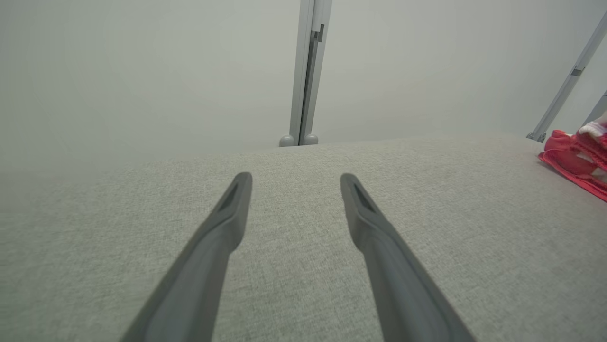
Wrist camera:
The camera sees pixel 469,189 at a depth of 0.248 meters.
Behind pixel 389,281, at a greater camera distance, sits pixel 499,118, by 0.794 meters.
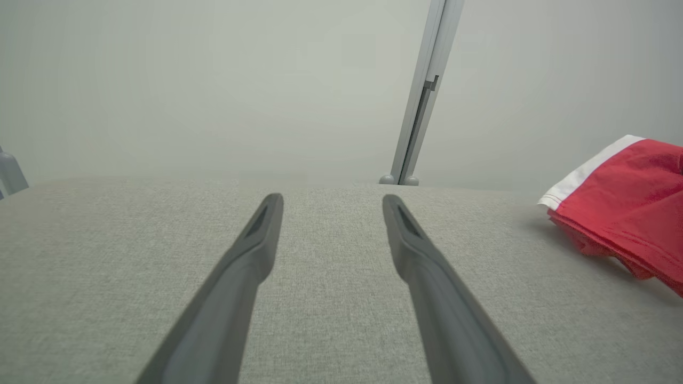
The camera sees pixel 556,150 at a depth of 0.720 meters.
